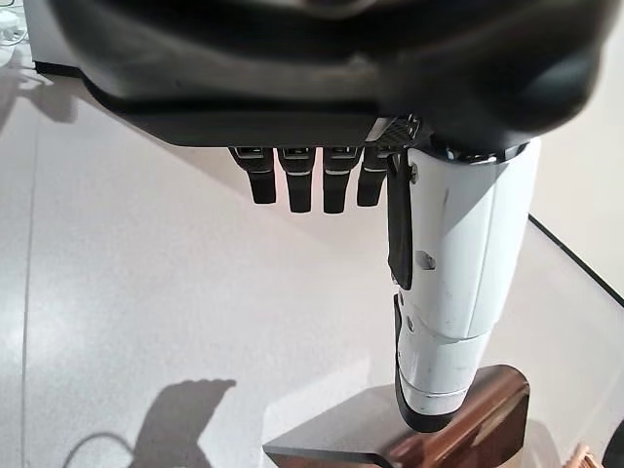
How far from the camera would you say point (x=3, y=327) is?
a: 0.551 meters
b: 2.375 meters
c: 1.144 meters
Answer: a
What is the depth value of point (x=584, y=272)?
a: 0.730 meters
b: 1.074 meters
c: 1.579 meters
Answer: c
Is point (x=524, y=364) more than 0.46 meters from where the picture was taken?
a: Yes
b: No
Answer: a
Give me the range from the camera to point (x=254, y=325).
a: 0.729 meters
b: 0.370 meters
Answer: a
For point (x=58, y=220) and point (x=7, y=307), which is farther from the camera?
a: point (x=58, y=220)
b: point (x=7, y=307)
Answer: a
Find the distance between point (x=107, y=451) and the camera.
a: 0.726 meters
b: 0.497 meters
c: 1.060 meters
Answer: b
